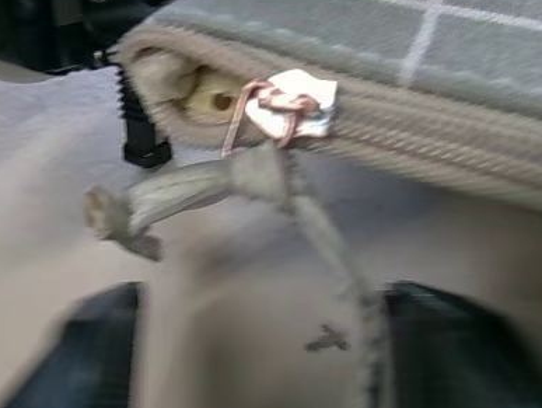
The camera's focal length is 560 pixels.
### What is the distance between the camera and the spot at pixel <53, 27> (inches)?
About 4.5 inches

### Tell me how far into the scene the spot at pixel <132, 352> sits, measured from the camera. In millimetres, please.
About 84 millimetres

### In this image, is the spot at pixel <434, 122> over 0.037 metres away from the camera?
Yes

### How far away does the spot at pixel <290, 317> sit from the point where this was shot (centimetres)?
About 11.5 centimetres

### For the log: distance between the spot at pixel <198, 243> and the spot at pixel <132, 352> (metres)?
About 0.053 metres

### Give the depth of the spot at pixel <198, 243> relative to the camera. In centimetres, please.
About 13.5 centimetres

